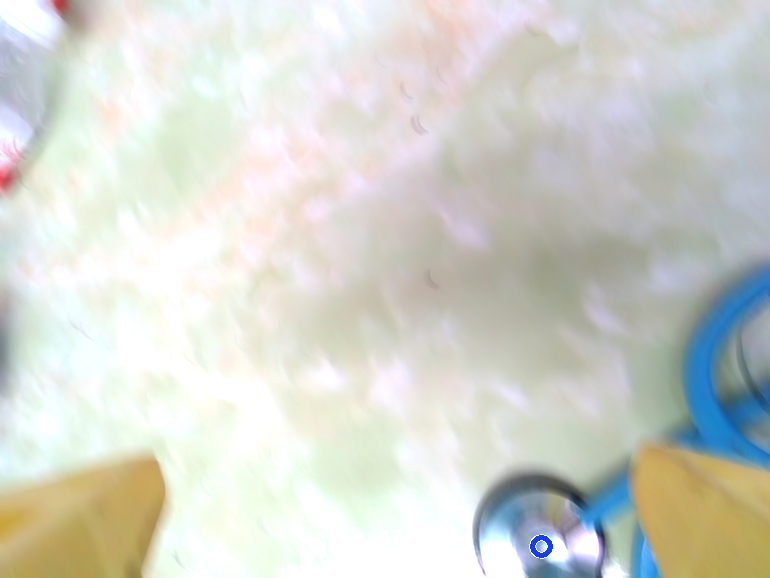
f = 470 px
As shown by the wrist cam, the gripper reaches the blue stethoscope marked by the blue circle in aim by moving down.
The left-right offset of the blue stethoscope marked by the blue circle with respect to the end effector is 5.2 centimeters to the right.
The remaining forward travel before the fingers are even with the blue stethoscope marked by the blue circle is 4.2 centimeters.
